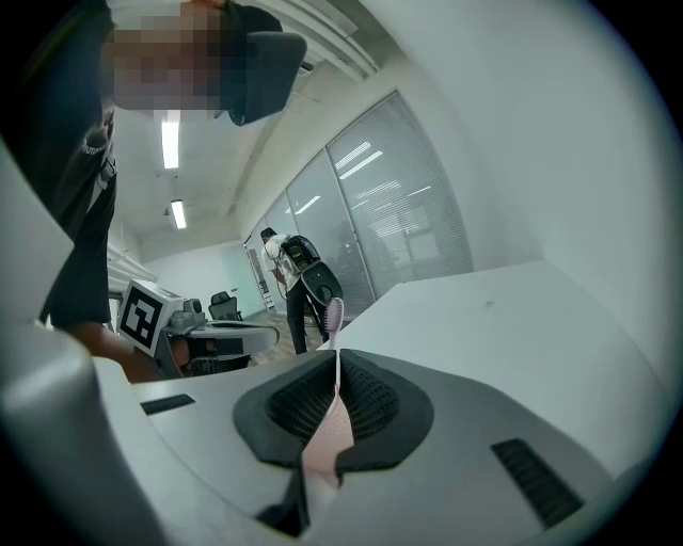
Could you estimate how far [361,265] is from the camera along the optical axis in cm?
196.6

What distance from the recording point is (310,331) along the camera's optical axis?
8.113 ft

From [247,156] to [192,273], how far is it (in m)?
3.465

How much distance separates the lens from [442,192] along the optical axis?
1162 millimetres

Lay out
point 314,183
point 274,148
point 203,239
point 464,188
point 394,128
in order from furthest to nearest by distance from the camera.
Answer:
1. point 203,239
2. point 274,148
3. point 314,183
4. point 394,128
5. point 464,188

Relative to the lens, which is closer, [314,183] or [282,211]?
[314,183]

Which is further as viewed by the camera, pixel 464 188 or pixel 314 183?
pixel 314 183

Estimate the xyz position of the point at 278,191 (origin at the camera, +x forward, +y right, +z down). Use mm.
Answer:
(2667, -1109, -1443)

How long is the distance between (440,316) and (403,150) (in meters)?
1.561

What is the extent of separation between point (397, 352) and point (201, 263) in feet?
17.567

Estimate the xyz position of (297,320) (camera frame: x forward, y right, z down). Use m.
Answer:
(1.710, -0.461, 0.555)

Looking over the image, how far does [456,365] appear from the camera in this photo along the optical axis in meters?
0.197

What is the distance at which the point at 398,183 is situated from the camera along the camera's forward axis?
4.551ft

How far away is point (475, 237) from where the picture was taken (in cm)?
108.0

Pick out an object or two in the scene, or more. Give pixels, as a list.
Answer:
- toothbrush (333, 317)

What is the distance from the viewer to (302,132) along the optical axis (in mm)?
1909

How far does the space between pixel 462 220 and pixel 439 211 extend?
214mm

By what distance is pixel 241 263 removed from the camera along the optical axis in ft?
14.988
